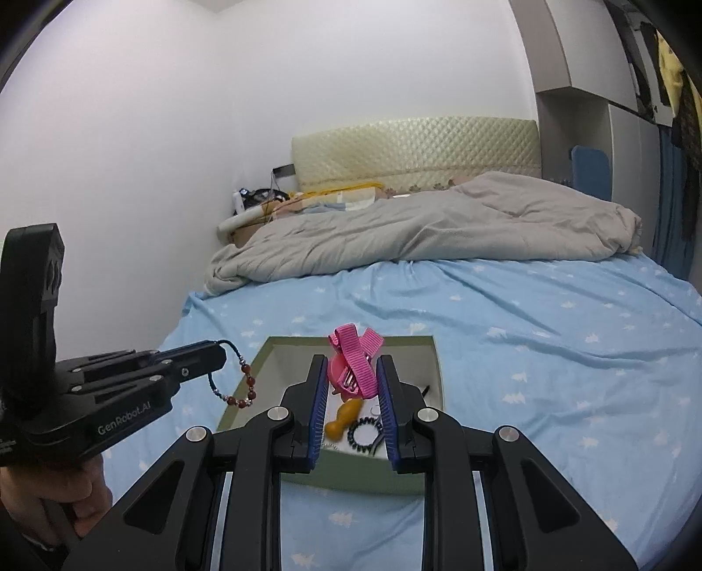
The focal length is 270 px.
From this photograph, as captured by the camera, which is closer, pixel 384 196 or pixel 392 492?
pixel 392 492

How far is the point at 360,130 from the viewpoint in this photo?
1559mm

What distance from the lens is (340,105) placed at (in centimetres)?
154.9

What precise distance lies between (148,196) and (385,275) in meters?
1.17

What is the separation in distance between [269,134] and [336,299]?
1679 mm

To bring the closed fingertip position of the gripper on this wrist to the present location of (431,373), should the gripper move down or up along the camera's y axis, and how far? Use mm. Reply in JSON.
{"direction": "down", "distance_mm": 75}

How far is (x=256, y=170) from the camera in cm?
184.8

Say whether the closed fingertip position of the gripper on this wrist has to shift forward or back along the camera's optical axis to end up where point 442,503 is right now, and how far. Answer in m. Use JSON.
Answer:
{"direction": "back", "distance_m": 0.085}

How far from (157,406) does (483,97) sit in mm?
2139

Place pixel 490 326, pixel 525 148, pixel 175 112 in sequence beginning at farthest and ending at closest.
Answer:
pixel 525 148 > pixel 175 112 > pixel 490 326

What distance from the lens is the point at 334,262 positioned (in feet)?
2.56

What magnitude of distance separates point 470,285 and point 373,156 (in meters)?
1.35

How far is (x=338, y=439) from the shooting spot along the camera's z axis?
34.0 cm

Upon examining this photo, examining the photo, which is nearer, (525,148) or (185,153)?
(185,153)

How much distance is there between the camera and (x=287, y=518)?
0.24m

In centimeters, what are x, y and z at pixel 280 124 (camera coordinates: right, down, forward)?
(-49.7, -123.4, 166.0)

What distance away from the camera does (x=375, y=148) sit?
1.60m

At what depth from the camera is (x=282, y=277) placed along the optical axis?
815mm

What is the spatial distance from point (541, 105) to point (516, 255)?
1588 millimetres

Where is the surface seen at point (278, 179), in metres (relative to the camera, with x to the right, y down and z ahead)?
(-0.530, -0.863, 1.874)

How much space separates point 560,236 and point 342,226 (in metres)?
0.84

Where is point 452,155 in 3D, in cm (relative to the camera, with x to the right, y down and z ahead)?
(67.9, -90.6, 151.5)

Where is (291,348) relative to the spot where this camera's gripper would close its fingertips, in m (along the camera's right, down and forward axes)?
(-0.088, 0.046, 0.268)

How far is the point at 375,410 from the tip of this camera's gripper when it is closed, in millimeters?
283

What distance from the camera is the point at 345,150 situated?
64.27 inches

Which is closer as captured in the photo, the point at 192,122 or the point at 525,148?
the point at 192,122

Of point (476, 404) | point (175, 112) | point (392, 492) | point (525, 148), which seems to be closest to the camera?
point (392, 492)
